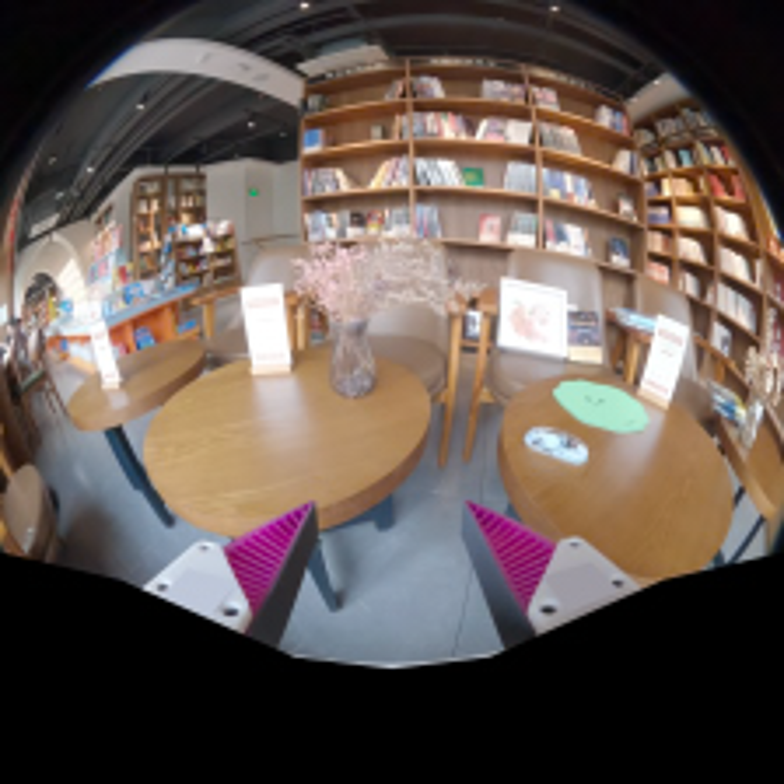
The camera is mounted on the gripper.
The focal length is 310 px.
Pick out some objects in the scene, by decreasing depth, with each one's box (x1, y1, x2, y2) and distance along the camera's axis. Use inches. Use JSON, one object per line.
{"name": "book", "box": [480, 214, 500, 242], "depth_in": 76.2}
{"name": "book", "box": [462, 168, 483, 186], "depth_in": 69.5}
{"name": "book", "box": [301, 130, 326, 154], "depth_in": 64.6}
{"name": "book", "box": [609, 238, 630, 270], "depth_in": 63.3}
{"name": "brown chair", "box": [203, 245, 308, 368], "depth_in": 57.6}
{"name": "brown chair", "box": [368, 304, 462, 466], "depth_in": 49.7}
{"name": "white framed picture", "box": [497, 276, 567, 357], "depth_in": 43.3}
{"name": "book", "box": [567, 312, 602, 364], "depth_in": 41.3}
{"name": "brown chair", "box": [462, 252, 609, 462], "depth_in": 36.3}
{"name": "white table sign", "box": [242, 284, 290, 374], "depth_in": 26.2}
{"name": "glass vase", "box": [329, 318, 374, 399], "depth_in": 23.1}
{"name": "green paper mat", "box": [553, 382, 648, 434], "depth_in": 22.4}
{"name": "pink dried flower bouquet", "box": [294, 238, 483, 322], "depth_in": 19.2}

